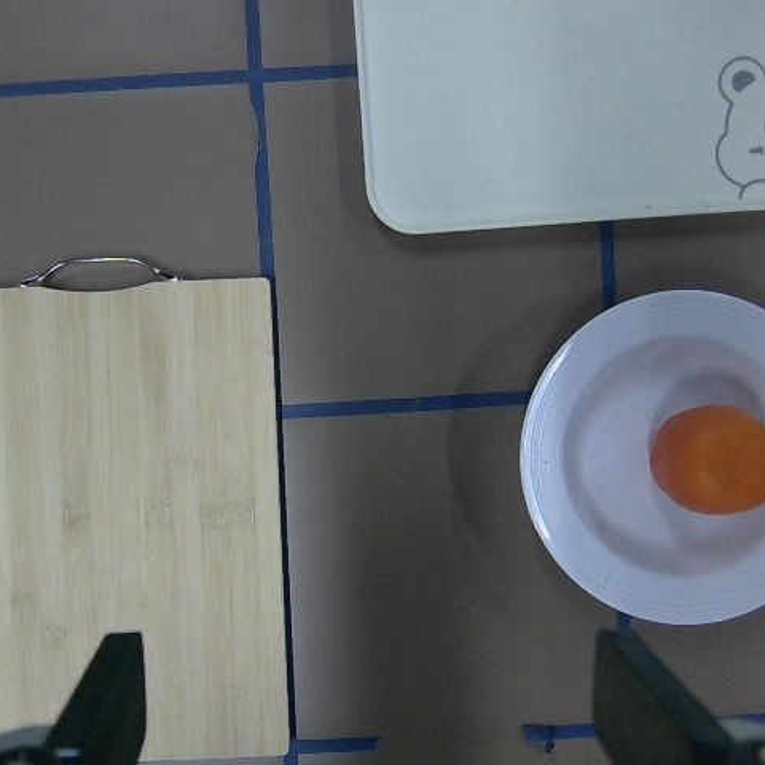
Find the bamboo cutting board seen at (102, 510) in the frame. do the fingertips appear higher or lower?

lower

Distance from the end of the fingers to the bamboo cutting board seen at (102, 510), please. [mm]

about 391 mm

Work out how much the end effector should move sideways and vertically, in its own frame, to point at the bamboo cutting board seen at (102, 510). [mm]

left 157 mm, then down 71 mm

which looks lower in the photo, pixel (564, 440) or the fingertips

the fingertips

